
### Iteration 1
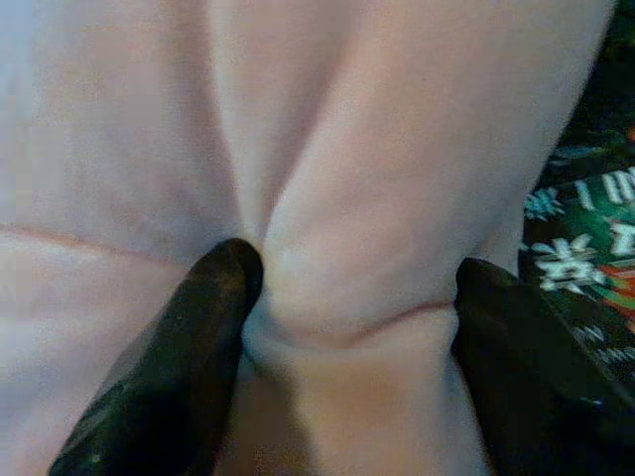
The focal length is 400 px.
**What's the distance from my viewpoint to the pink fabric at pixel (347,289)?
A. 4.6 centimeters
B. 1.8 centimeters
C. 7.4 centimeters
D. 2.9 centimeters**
C

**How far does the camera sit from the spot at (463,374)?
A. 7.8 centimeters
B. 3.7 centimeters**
A

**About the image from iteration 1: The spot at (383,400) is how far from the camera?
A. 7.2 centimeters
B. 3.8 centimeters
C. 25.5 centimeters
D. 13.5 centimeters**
A

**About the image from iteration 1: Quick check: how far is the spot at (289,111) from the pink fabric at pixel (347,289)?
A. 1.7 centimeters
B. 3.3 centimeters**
B


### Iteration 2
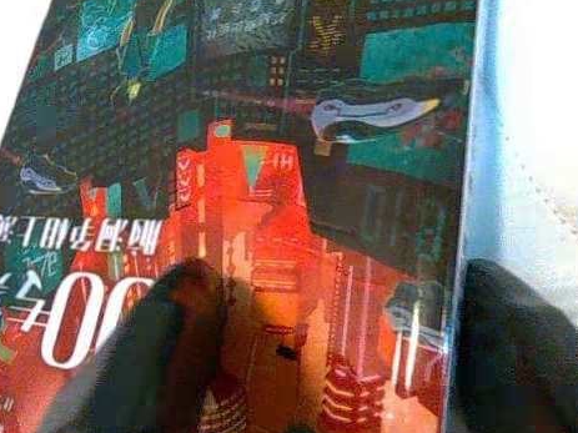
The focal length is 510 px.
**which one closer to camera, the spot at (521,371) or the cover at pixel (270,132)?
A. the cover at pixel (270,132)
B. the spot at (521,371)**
B

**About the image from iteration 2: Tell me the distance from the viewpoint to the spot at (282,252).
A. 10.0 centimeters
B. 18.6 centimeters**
A

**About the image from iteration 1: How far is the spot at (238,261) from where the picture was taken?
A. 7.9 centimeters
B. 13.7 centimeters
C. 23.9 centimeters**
A

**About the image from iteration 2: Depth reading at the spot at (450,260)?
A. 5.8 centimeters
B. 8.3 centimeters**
B

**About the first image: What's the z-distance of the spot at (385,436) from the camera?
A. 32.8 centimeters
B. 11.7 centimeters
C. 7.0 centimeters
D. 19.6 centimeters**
C

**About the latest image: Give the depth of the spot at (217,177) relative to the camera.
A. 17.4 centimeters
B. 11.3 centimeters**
B

